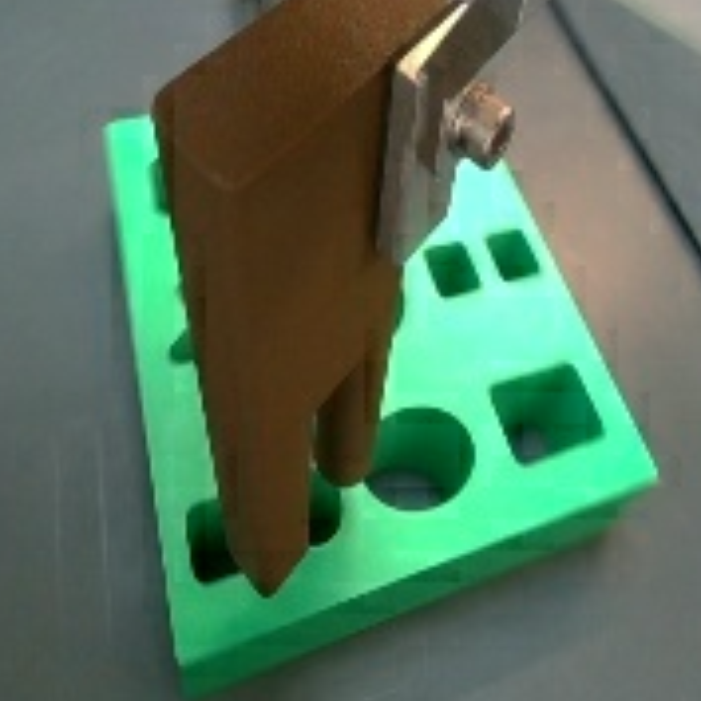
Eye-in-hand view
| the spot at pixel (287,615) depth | 0.246 meters. |
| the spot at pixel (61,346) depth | 0.332 meters. |
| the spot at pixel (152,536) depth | 0.298 meters. |
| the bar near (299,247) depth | 0.124 meters. |
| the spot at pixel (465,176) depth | 0.371 meters. |
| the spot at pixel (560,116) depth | 0.489 meters. |
